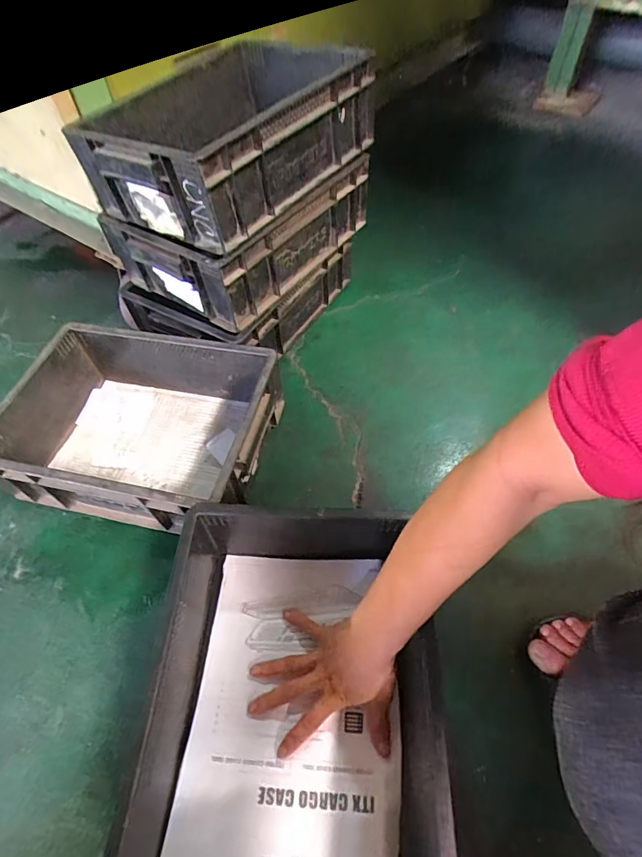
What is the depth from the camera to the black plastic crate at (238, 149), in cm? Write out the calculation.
Opposite edges: (101, 208), (375, 73)
True size parallel to the image plane ≈ 42.1 cm
Size in pixels = sqrt((375 - 101)^2 + (208 - 73)^2) = 305 px
Focal length ≈ 450 px
Depth = focal length * true size / size in pixels = 450 * 42.1 / 305 = 62.1 cm
